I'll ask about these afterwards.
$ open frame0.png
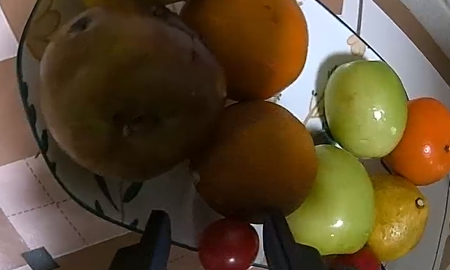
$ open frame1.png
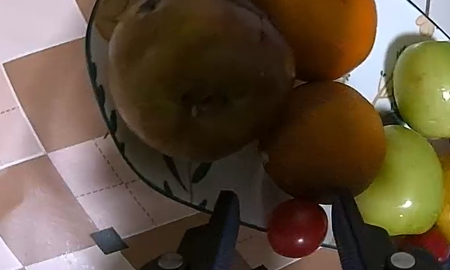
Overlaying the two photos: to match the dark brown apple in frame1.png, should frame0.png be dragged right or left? right
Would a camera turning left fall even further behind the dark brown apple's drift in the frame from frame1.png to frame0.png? no
